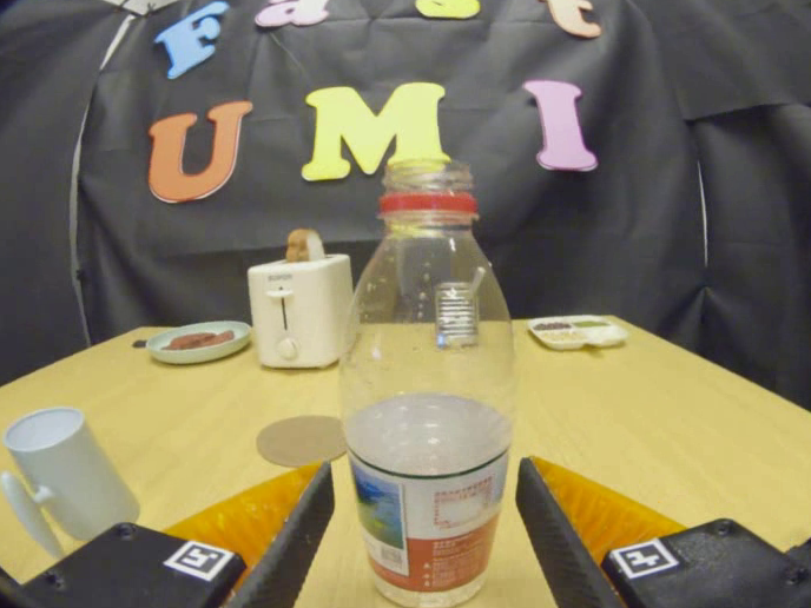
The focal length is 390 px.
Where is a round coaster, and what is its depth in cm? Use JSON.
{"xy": [299, 442], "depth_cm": 30.3}
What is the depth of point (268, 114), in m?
0.796
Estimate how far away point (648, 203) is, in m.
0.807
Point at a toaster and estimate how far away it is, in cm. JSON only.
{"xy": [299, 289], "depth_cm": 49.8}
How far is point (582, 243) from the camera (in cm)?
83.0
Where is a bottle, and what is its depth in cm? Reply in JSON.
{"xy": [426, 365], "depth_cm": 11.7}
